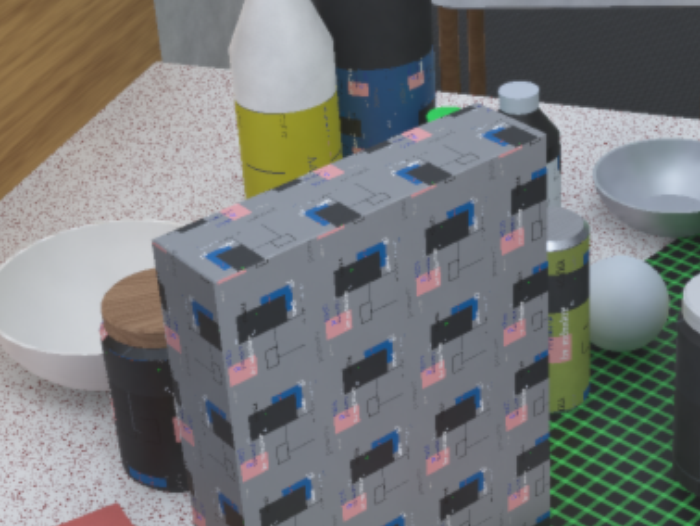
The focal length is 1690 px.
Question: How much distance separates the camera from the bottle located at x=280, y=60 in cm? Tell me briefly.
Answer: About 119.1 cm.

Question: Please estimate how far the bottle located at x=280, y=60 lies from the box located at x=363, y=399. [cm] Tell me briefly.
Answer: 40.2 cm

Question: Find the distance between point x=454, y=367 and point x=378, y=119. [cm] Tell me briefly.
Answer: 41.7 cm or so.

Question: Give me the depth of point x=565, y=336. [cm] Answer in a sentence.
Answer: That's 109.5 cm.

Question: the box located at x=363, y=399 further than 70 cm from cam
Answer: yes

